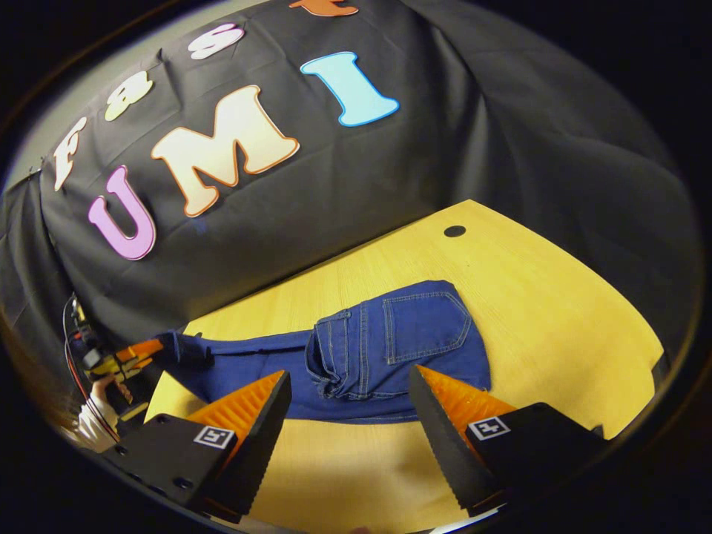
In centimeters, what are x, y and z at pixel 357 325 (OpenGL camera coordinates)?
(0.2, -10.1, -34.8)

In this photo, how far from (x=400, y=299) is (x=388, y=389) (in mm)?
155

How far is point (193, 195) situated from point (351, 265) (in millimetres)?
459

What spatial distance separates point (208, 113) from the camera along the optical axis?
38.0 centimetres

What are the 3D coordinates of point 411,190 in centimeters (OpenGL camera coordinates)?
(15.4, 24.0, -61.4)

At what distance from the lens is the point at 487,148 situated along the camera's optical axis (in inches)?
23.85

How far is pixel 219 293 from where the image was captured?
60.1 centimetres

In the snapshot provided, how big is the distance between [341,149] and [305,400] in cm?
59.3

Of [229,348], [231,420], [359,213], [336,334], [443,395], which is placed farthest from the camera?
[359,213]

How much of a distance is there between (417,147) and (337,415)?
69.1 cm

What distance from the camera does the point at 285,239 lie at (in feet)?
1.92

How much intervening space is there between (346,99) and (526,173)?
2.273ft

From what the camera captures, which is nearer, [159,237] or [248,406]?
[248,406]

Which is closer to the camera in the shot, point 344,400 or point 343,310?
point 344,400

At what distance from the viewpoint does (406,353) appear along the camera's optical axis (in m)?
0.28

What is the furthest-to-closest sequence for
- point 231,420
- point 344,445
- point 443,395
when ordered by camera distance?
1. point 344,445
2. point 443,395
3. point 231,420

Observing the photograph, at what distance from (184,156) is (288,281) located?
0.49 m

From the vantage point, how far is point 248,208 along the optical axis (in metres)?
0.52

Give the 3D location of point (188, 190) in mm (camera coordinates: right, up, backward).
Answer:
(-413, 221, -453)

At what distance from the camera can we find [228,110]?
0.39 meters

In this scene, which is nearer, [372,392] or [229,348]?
[372,392]

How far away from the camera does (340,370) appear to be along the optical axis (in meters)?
0.30

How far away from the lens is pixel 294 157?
0.50 m
